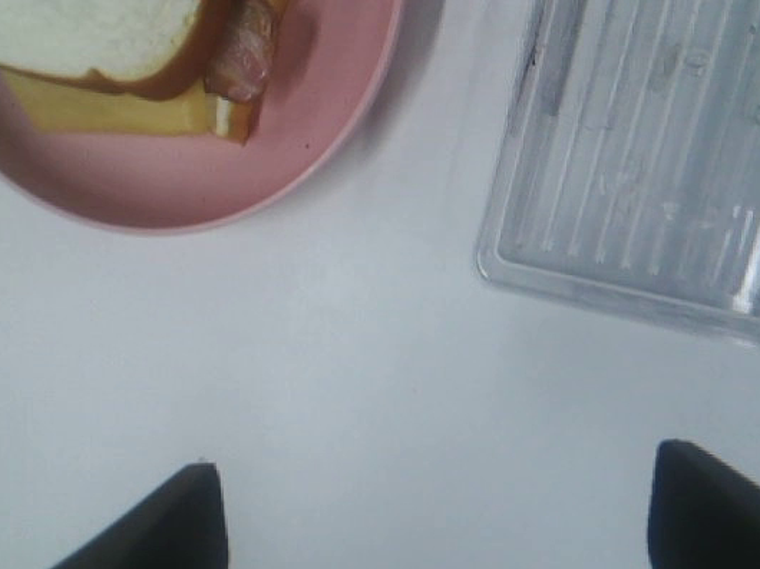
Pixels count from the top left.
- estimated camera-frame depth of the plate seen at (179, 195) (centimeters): 30.7
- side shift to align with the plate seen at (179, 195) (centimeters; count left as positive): 9.9
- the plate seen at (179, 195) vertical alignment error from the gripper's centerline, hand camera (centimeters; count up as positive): 1.1
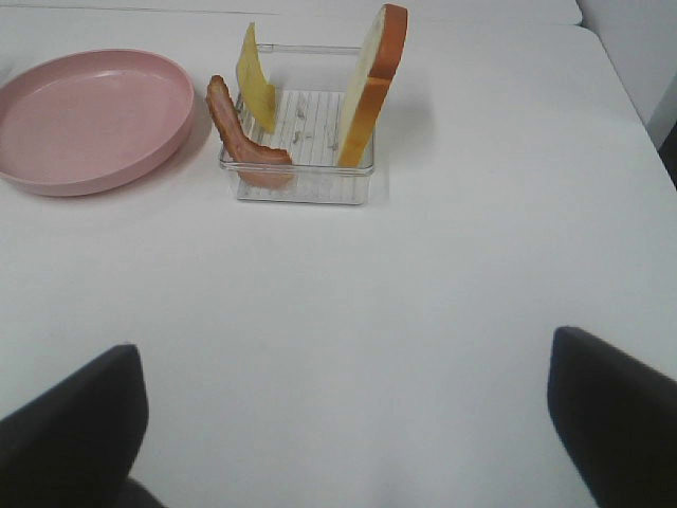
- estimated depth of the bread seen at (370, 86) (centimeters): 42.9
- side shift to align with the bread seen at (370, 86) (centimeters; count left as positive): -3.3
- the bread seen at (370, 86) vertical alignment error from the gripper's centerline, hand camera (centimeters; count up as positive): 3.2
